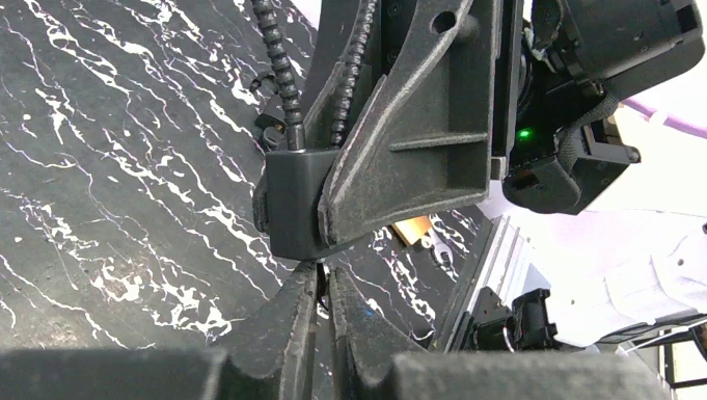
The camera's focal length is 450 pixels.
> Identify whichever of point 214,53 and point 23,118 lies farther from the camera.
Point 214,53 is the more distant one.
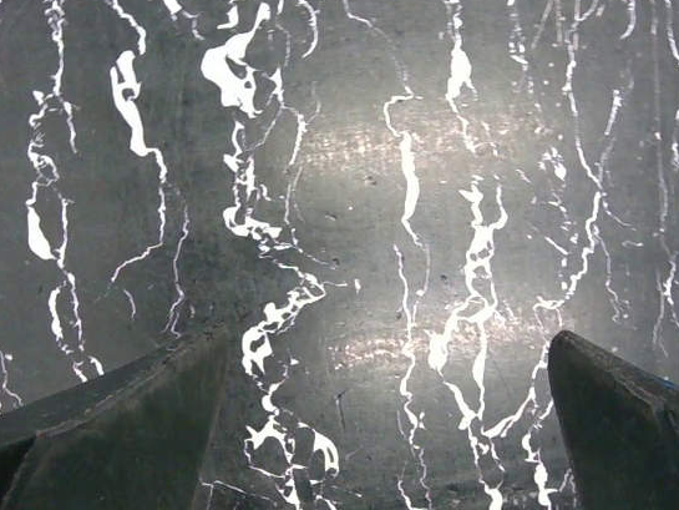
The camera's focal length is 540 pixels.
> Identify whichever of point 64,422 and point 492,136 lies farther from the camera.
Point 492,136 is the more distant one.
